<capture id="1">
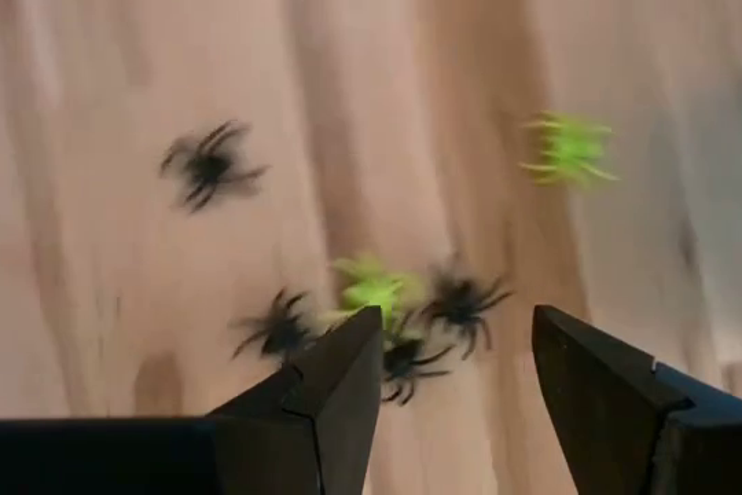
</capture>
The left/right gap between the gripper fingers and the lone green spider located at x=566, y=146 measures 4.1 centimeters right.
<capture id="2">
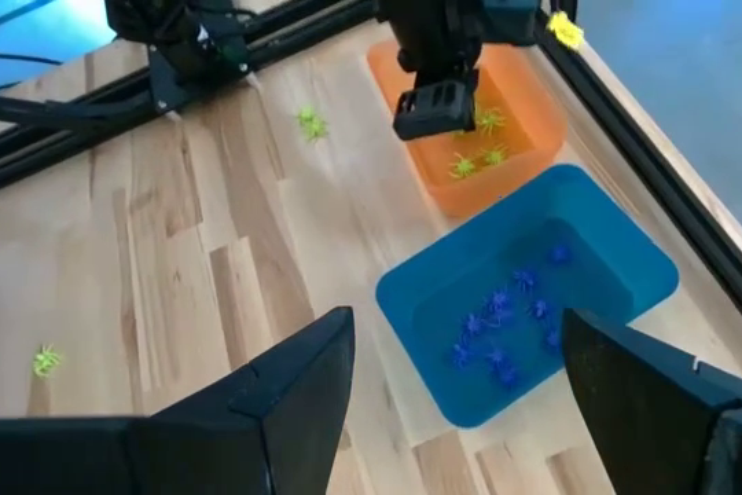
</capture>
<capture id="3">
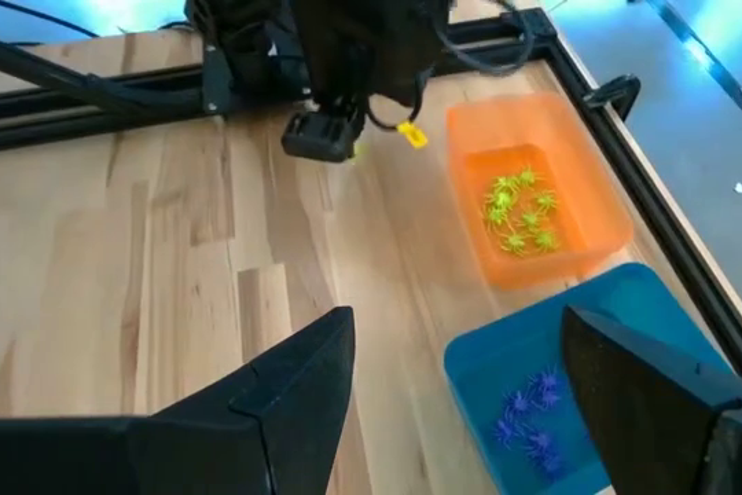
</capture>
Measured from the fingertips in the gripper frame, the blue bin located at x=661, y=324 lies 18.2 centimeters right, 12.8 centimeters down and 21.8 centimeters forward.
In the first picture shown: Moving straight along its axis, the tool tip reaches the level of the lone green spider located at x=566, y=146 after 6.7 centimeters.
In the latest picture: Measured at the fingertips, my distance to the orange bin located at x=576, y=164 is 40.4 centimeters.
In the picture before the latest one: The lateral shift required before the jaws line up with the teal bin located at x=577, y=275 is 11.8 centimeters right.
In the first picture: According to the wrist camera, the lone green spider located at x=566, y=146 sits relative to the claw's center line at 3.3 centimeters up.
